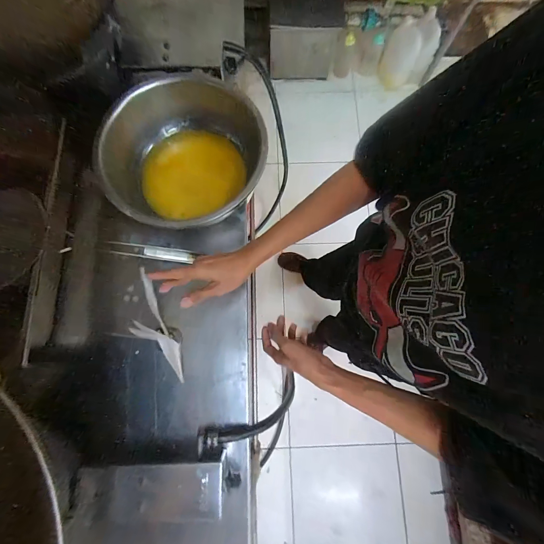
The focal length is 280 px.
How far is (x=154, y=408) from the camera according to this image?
1.860 ft

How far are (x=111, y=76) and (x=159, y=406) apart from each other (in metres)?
0.76

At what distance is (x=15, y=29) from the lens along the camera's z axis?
0.55 meters

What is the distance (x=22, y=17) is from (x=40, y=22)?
0.090 ft

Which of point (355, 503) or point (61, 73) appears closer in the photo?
point (61, 73)

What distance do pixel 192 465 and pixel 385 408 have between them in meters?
0.34

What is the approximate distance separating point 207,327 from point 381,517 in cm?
140.9

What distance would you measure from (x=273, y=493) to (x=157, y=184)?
139.6 cm

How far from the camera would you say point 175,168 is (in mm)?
677

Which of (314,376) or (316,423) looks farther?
(316,423)

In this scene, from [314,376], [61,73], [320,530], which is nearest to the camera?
[314,376]

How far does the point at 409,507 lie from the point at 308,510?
19.76 inches

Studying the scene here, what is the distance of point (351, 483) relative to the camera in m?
1.37

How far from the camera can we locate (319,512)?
50.43 inches

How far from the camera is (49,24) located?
0.56 metres

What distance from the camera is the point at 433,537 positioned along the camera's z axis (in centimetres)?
127.8

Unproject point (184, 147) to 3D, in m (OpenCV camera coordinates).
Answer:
(-0.210, -0.300, 0.672)

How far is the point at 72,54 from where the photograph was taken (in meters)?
0.61

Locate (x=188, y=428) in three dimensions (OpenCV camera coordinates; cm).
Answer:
(-16.7, 31.3, 56.0)

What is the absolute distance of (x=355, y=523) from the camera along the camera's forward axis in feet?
4.26

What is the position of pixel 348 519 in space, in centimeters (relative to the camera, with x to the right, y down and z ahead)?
(35.6, 115.0, 129.8)

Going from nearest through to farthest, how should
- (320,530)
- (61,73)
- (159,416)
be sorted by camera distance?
1. (159,416)
2. (61,73)
3. (320,530)

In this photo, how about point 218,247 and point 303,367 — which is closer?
point 303,367
